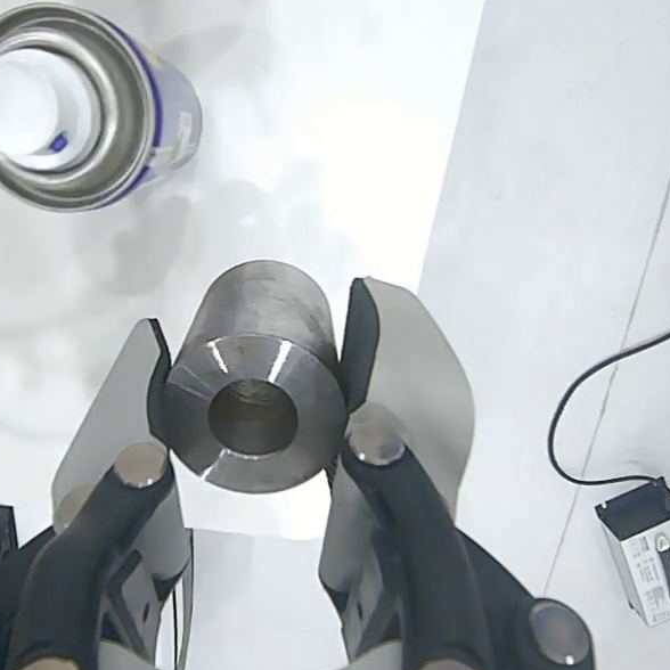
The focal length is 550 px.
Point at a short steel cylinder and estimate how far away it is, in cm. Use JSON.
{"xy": [256, 392], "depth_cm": 11.0}
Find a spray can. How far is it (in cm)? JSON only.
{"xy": [78, 106], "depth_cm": 11.0}
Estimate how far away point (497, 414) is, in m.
0.820
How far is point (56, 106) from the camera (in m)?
0.103
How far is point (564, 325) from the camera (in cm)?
78.0
